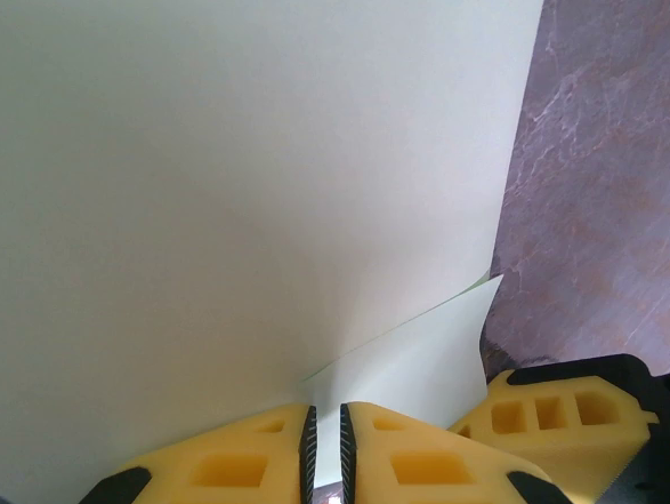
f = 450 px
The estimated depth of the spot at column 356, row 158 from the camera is 0.07 m.
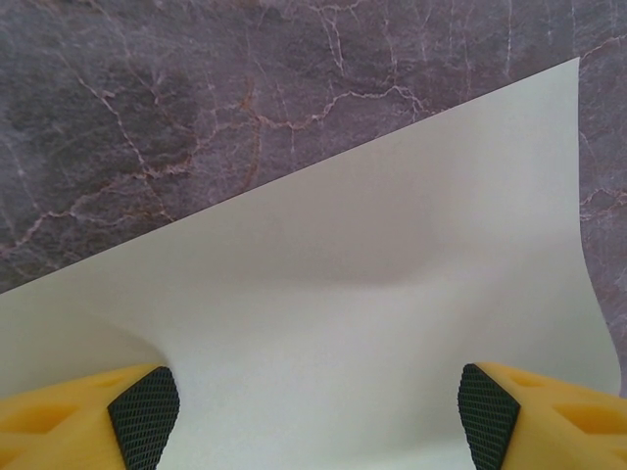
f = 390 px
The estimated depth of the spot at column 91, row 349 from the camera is 0.08 m.
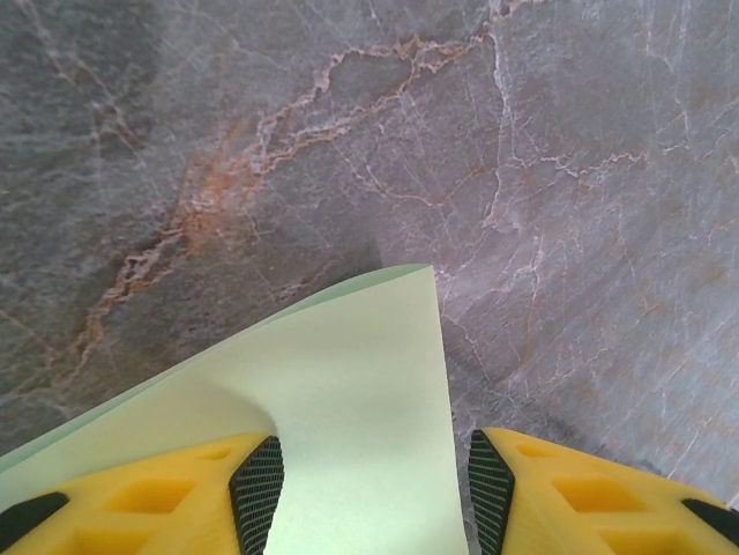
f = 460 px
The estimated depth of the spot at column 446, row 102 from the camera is 0.09 m.
